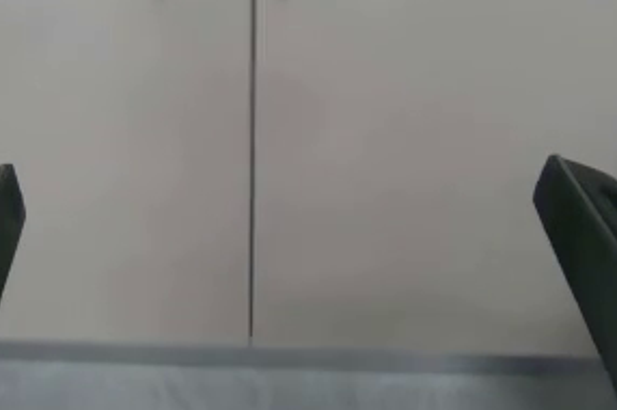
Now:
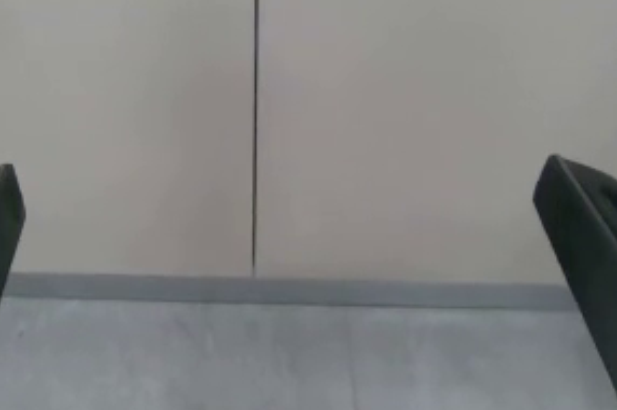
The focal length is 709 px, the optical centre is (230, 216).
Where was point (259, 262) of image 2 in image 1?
[256, 330]
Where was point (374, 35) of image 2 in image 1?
[386, 102]
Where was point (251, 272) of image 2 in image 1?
[247, 341]
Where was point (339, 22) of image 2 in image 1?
[347, 88]
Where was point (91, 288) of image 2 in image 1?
[76, 350]
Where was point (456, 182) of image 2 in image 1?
[474, 254]
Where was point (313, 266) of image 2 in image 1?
[316, 336]
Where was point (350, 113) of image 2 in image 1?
[358, 183]
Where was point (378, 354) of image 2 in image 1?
out of view
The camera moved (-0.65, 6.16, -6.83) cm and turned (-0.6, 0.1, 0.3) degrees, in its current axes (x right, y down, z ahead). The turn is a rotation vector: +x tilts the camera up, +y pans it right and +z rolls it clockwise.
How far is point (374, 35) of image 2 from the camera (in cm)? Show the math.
Match in image 1: (386, 102)
Lens distortion: small
Corrected for the turn = (386, 102) rotated by (0.6, -0.1, -0.3) degrees = (384, 94)
Parallax in y = 94 − 35 = 59 px
Pixels from centre = 94 − 216 = -122 px
Depth = (focal length × move down − pixels from centre × move ahead) ÷ parallax = (709 × 6.16 − (-122) × (-6.83)) ÷ 59 = (4367.44 − 833.26) ÷ 59 = 3534.18 ÷ 59 = 59.9 cm
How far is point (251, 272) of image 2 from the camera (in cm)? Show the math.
Match in image 1: (247, 341)
Lens distortion: small
Corrected for the turn = (247, 341) rotated by (0.6, -0.1, -0.3) degrees = (246, 333)
Parallax in y = 333 − 272 = 61 px
Pixels from centre = 333 − 216 = 117 px
Depth = (focal length × move down − pixels from centre × move ahead) ÷ parallax = (709 × 6.16 − 117 × (-6.83)) ÷ 61 = (4367.44 − (-799.11)) ÷ 61 = 5166.55 ÷ 61 = 84.7 cm
